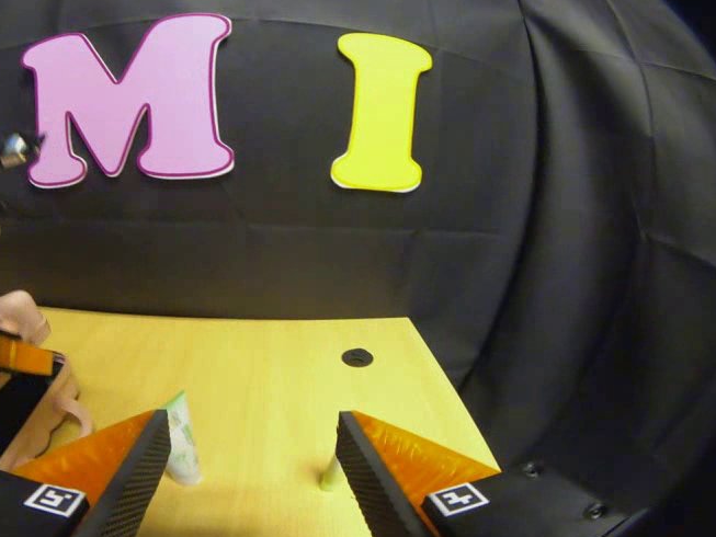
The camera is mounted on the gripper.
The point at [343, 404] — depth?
around 18.4 inches
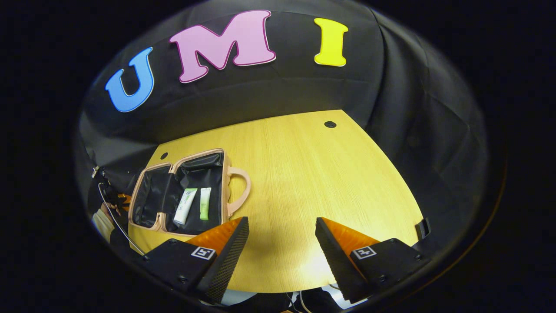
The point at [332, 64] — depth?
around 16.5 inches
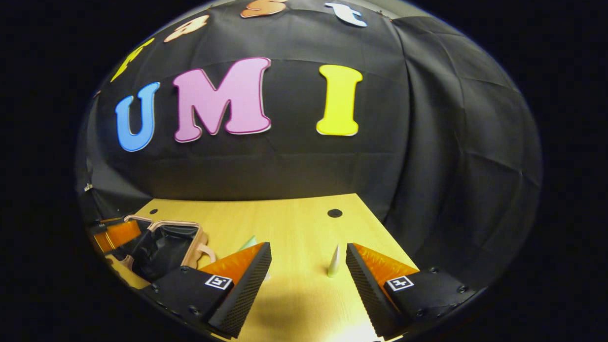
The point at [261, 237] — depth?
around 16.8 inches
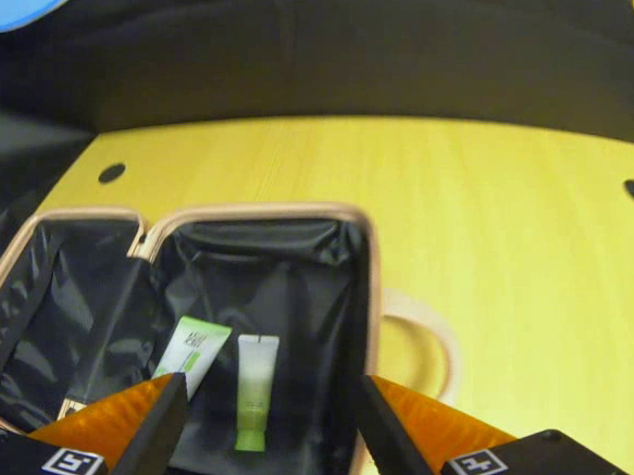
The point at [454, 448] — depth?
around 3.3 inches
